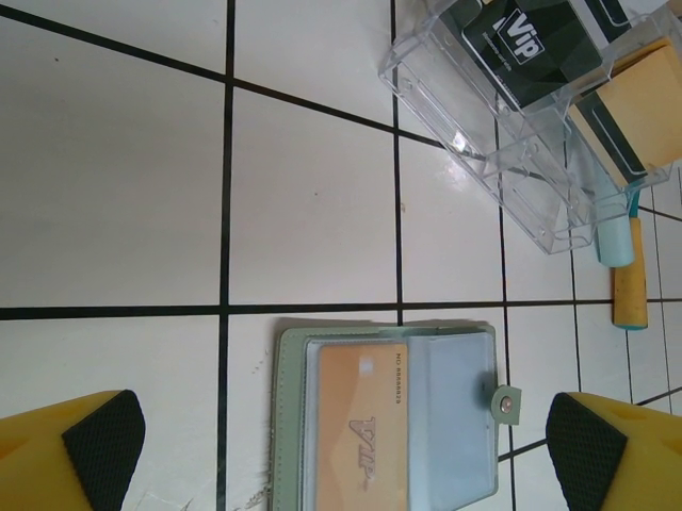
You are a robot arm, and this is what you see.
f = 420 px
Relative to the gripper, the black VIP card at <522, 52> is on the right.
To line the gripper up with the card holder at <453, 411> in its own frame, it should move 0.062 meters to the right and 0.110 meters down.
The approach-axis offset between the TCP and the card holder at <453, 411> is 0.105 meters.
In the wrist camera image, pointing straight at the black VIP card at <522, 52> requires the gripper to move up.
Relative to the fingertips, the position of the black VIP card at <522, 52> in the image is higher.
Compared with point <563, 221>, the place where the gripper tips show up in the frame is lower.
